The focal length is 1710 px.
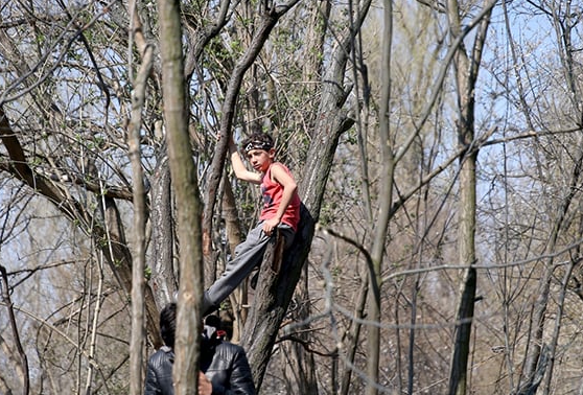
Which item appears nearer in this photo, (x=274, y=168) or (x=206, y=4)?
(x=274, y=168)

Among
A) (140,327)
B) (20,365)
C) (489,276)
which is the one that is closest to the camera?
(140,327)

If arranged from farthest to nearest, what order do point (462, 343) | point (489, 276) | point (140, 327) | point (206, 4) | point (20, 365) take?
1. point (20, 365)
2. point (206, 4)
3. point (489, 276)
4. point (462, 343)
5. point (140, 327)

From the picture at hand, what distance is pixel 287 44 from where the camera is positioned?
63.0 ft

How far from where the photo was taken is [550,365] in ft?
42.7

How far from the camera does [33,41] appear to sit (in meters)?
17.2

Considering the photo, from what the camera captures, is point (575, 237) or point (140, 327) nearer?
point (140, 327)

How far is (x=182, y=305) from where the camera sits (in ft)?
20.7

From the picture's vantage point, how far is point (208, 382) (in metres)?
8.34

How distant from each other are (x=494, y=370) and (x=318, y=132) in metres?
18.4

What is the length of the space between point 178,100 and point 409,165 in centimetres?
2919

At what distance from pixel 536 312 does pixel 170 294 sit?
326cm

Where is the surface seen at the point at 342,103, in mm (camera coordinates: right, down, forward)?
(342, -632, 11524)

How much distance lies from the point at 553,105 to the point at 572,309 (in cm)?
635

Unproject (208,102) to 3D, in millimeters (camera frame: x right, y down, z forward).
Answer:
(-809, -921, 16599)

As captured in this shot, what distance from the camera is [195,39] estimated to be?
13.5 metres

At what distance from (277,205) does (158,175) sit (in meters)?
1.73

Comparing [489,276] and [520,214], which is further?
[520,214]

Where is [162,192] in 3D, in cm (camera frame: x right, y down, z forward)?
(-92, -3, 1211)

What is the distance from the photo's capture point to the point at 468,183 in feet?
36.0

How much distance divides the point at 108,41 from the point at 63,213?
8.46ft

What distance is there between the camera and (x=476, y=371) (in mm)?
31093

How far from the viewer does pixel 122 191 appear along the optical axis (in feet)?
61.4
